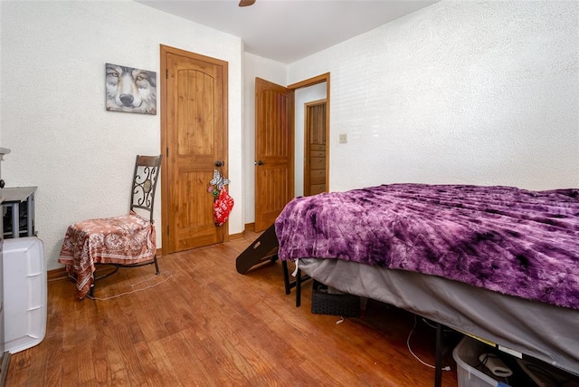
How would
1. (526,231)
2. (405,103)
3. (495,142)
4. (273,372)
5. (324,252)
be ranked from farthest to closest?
(405,103)
(495,142)
(324,252)
(273,372)
(526,231)

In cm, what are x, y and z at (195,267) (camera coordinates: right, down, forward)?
(-88, 70, 269)

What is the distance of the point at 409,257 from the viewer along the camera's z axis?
4.10 ft

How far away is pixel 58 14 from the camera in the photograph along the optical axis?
2.31m

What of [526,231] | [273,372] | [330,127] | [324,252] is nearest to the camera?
[526,231]

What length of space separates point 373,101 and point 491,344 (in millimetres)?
2775

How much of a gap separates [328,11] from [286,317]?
9.30 feet

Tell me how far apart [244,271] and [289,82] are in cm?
303

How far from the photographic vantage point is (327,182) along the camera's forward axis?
12.9 ft

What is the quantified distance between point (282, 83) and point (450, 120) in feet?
8.21

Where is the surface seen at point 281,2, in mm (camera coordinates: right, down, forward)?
(-72, -1782, 2668)

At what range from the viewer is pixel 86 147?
250 centimetres

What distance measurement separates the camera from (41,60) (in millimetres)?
2260

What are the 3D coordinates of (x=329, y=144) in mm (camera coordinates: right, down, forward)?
(540, -655, 3834)

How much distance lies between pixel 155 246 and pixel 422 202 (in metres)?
2.06

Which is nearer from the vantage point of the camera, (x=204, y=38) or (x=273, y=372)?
(x=273, y=372)

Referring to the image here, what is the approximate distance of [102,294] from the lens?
84.3 inches

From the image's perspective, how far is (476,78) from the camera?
252 centimetres

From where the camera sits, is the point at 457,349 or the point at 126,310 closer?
the point at 457,349

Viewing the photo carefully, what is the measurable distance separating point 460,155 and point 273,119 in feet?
7.90

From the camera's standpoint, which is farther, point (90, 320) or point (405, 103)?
point (405, 103)

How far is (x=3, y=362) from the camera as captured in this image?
1.30 m

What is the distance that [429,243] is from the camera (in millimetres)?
1204
